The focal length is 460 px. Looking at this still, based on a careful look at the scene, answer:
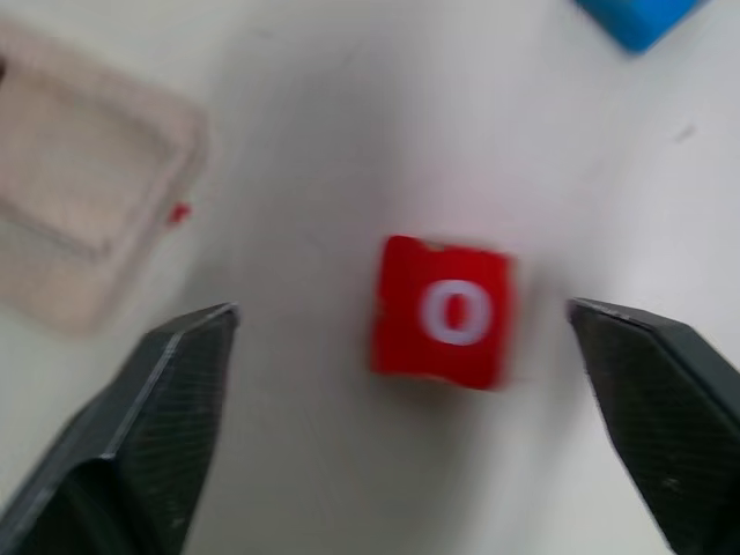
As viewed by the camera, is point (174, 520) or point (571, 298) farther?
point (571, 298)

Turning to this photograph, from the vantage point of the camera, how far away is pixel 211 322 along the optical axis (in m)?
0.083

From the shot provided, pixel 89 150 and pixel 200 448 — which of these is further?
pixel 89 150

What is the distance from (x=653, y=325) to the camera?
0.074 metres

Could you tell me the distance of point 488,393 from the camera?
0.104 metres

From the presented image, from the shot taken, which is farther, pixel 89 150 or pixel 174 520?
pixel 89 150

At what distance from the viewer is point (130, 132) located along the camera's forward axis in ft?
0.368

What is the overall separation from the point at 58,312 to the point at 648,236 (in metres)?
0.144

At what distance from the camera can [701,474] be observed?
6.2cm

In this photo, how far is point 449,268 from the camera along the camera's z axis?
0.332 ft

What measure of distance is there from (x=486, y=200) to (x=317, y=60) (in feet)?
0.186

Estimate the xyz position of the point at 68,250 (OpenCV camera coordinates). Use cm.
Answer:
(-7.1, -0.7, 10.8)

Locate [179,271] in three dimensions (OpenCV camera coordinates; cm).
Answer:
(-4.5, -0.2, 11.1)

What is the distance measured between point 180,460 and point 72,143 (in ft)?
0.284

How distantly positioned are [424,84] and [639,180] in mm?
59

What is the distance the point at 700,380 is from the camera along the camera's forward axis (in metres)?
0.063

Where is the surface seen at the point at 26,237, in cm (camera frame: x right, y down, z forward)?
(-8.2, -1.0, 10.8)

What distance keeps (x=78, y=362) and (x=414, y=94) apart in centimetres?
10.6

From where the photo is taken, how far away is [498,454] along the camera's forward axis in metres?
0.104

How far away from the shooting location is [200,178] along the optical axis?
0.113 m

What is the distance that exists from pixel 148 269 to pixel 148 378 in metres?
0.054
